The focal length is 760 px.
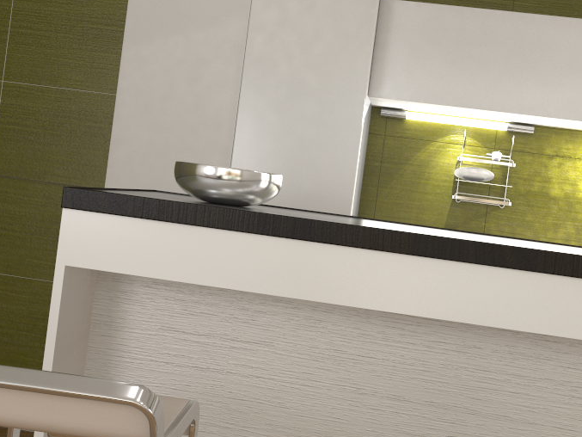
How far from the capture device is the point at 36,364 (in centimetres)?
341

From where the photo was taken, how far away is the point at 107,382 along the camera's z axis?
4.17 ft

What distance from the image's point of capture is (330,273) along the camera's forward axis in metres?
1.84

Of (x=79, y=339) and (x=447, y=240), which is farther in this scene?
(x=79, y=339)

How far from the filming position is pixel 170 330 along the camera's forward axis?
2.12 meters

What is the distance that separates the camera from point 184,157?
10.8 ft

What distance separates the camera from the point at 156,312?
2123 millimetres

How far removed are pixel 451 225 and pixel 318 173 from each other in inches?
30.6

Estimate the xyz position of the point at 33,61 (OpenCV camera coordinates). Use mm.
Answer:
(-1119, -686, 3377)

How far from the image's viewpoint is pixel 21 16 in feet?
11.1

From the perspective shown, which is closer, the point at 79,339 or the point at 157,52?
the point at 79,339

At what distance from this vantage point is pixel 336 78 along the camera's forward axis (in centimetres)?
317

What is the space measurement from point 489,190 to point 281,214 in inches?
71.5

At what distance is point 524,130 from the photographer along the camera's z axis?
3468 mm

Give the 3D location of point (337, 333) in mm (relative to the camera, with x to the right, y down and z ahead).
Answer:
(125, 306, 2045)

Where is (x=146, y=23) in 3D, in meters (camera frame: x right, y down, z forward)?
(-0.62, -0.84, 3.29)

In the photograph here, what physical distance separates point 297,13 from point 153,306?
1589mm

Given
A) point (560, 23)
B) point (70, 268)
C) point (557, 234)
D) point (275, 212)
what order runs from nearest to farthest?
point (70, 268)
point (275, 212)
point (560, 23)
point (557, 234)

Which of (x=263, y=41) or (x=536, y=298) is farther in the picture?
(x=263, y=41)

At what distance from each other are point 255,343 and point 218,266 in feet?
1.01

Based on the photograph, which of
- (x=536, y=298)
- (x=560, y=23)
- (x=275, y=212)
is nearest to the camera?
(x=536, y=298)

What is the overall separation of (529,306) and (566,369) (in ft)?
1.00

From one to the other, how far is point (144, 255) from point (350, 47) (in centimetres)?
161
